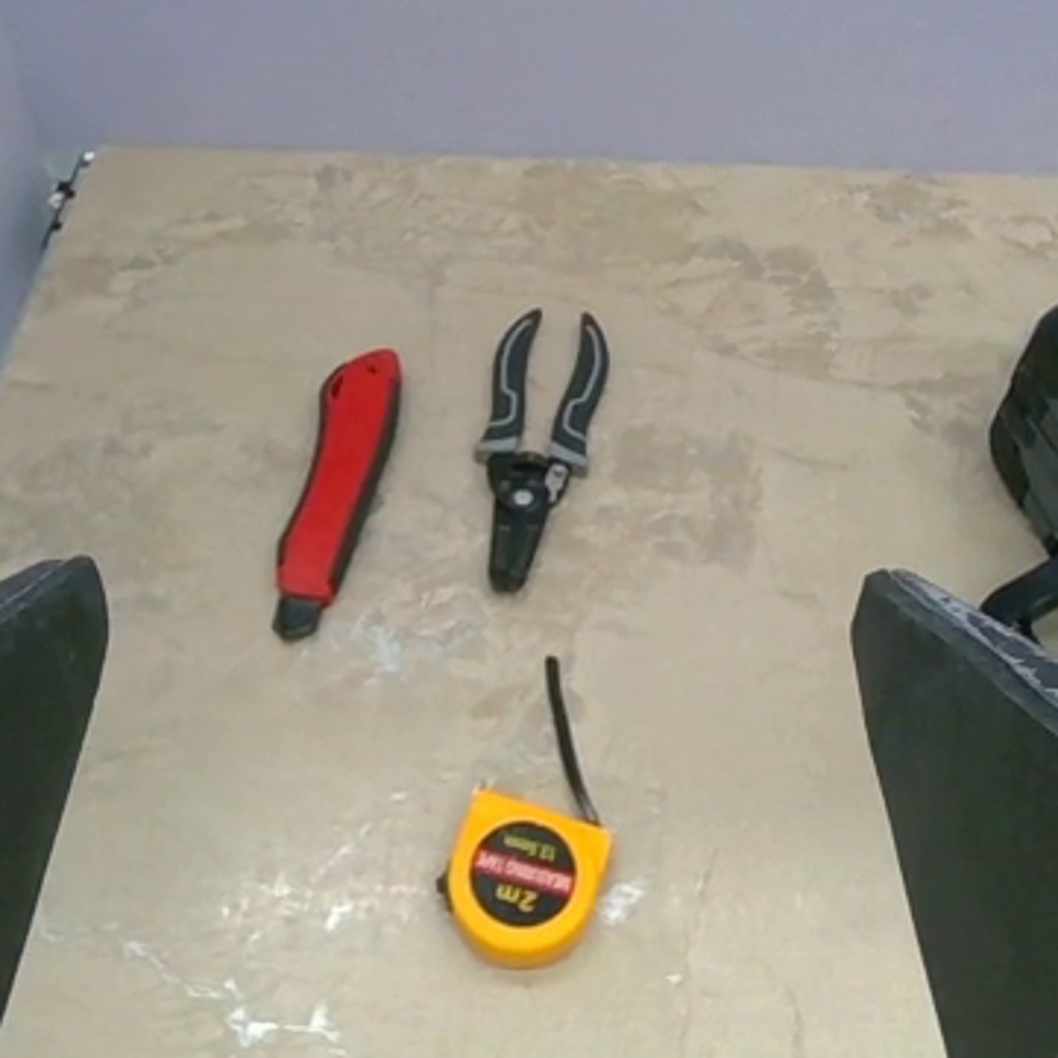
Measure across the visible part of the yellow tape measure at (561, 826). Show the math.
Physical span ≈ 5.4 cm
Edges: (483, 792), (612, 849)
Apparent span = √((612 − 483)² + (849 − 792)²) = 141 px
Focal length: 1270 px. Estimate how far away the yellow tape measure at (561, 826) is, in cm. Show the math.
Depth = focal length × physical span / apparent span = 1270 × 5.4 / 141 = 48.6 cm
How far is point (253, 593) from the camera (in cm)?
57.9
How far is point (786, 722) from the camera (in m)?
0.54
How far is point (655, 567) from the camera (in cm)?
59.1
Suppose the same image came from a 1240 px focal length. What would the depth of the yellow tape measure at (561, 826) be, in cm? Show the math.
Depth = focal length × physical span / apparent span = 1240 × 5.4 / 141 = 47.5 cm
